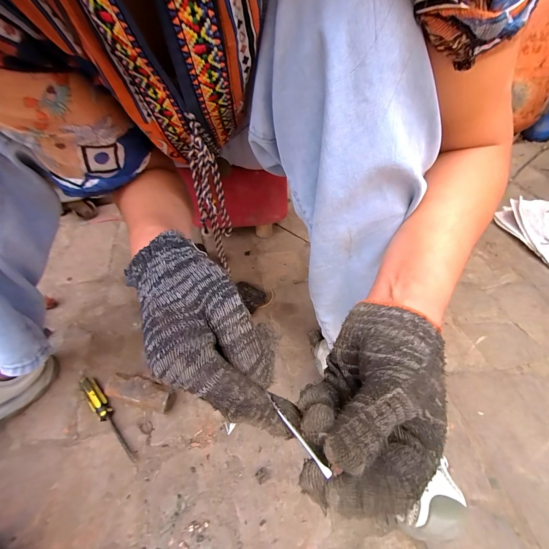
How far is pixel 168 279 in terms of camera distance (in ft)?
0.542

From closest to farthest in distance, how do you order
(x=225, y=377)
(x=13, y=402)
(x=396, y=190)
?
(x=225, y=377), (x=396, y=190), (x=13, y=402)

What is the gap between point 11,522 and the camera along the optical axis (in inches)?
13.07

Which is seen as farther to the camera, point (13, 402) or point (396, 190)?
point (13, 402)

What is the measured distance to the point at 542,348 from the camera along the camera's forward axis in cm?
48.9

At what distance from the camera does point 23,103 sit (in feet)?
0.650

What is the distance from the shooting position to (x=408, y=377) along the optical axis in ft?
0.489

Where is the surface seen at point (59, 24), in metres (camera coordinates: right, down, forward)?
(-0.136, -0.159, 0.165)

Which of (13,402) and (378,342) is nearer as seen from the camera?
(378,342)

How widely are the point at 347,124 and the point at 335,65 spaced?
35 millimetres

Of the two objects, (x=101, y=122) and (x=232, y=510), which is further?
(x=232, y=510)

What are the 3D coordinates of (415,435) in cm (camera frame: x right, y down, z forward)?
(8.3, 9.5, 15.3)

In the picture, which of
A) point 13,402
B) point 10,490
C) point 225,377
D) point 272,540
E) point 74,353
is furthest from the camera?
point 74,353

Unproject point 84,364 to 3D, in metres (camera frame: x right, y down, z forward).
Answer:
(-0.346, 0.164, 0.474)

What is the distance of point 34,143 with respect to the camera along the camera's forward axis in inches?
9.01

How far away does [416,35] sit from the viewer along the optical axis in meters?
0.165

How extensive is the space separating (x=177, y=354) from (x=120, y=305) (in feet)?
1.661

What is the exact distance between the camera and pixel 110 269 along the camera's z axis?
63.3 centimetres

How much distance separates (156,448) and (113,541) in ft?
0.327

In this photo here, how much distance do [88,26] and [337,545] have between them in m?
0.552

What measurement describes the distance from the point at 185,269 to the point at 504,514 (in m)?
0.489

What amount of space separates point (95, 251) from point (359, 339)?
73.6cm

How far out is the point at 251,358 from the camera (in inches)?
6.31
